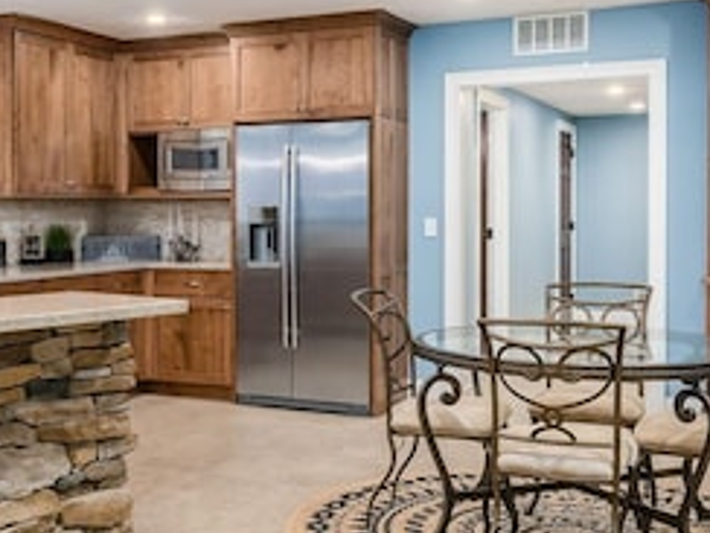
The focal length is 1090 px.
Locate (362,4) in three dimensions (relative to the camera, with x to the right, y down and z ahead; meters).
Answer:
(0.02, -1.44, 6.15)

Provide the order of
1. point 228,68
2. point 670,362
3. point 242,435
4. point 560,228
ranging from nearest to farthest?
point 670,362 → point 242,435 → point 228,68 → point 560,228

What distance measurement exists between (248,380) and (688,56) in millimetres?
3031

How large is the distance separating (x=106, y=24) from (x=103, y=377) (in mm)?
4406

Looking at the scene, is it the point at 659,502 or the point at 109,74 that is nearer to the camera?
the point at 659,502

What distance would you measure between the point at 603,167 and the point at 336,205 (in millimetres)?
6082

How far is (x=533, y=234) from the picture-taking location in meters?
9.79

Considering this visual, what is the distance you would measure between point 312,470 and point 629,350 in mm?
1715

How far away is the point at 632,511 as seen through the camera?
161 inches

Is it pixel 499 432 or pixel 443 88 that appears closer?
pixel 499 432

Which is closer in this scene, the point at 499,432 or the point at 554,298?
the point at 499,432

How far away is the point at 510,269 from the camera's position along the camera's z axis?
886 cm

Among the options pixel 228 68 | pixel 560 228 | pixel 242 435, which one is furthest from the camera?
pixel 560 228

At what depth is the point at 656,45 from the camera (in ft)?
21.0

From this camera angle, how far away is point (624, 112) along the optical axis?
11.3m

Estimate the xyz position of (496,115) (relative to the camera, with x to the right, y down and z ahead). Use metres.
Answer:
(0.96, -1.08, 8.16)

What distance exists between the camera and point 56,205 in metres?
7.13

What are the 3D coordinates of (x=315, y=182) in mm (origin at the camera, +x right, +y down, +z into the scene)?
(-244, -498, 6513)

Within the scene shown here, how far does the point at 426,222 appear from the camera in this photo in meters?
6.90

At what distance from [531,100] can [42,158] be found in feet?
14.3

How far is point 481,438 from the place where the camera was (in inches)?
150

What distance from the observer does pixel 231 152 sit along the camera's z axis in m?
6.87

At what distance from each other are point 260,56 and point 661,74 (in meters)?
2.23
